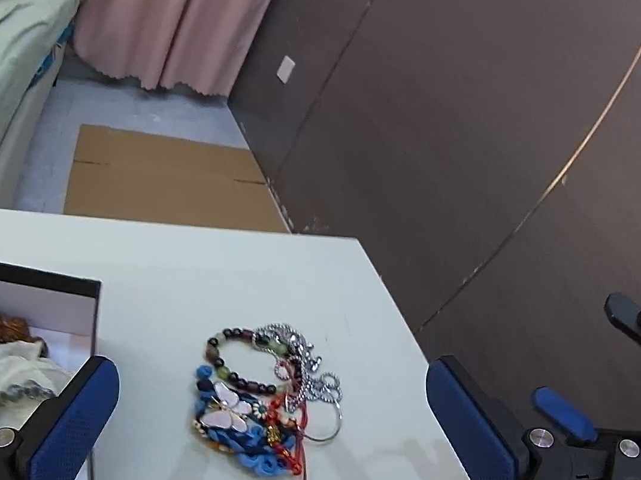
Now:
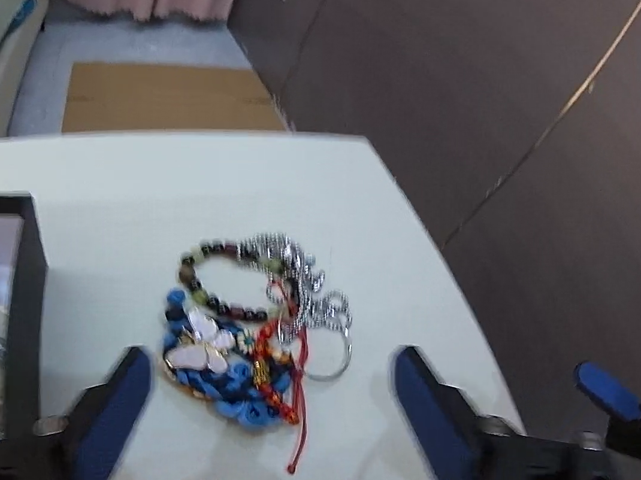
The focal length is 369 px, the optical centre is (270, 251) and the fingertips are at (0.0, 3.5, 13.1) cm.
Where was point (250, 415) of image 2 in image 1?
[264, 465]
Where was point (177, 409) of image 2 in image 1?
[204, 459]
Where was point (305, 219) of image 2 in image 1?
[306, 312]
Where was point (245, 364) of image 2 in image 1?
[259, 427]
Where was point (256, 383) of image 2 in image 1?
[269, 441]
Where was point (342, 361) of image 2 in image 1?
[334, 427]
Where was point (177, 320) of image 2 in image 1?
[206, 390]
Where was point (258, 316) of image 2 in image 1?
[269, 390]
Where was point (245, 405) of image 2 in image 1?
[261, 458]
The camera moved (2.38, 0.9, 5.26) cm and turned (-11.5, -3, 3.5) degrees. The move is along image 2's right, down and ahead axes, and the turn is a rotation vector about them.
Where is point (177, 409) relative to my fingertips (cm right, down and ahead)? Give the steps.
Same point in image 1: (204, 459)
Lens distortion: significant, but it mostly cancels in the depth
Without the rotation = (204, 459) rotated by (11.5, 3, -3.5) degrees = (238, 372)
Disparity in x = 238 - 177 = 61 px
Pixels from centre = 238 - 270 = -32 px
Depth = (focal length · move right - pixels from centre · move ahead) / disparity = (369 · 2.38 - (-32) · 5.26) / 61 = (878.22 - (-168.32)) / 61 = 1046.54 / 61 = 17.2 cm
Right of the camera ≈ -4.7 cm
Down from the camera ≈ 8.1 cm
From the fingertips = (right, down, depth) - fingertips = (-4.7, 8.1, 17.2) - (0.0, 3.5, 13.1) = (-4.7, 4.6, 4.1) cm
Is that point where the fingertips would close? no
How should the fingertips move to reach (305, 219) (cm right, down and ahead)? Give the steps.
Same point in image 1: (306, 312)
Lens distortion: small
Without the rotation = (306, 312) rotated by (11.5, 3, -3.5) degrees = (327, 235)
Disparity in x = 327 - 305 = 22 px
Pixels from centre = 327 - 270 = 57 px
Depth = (focal length · move right - pixels from centre · move ahead) / disparity = (369 · 2.38 - 57 · 5.26) / 22 = (878.22 - 299.82) / 22 = 578.4 / 22 = 26.3 cm
Right of the camera = (x - centre x) · depth / focal length = (305 - 270) · 26.3 / 369 = 2.5 cm
Down from the camera = (y - centre y) · depth / focal length = (219 - 251) · 26.3 / 369 = -2.3 cm
From the fingertips = (right, down, depth) - fingertips = (2.5, -2.3, 26.3) - (0.0, 3.5, 13.1) = (2.5, -5.8, 13.2) cm
Is that point where the fingertips would close? no
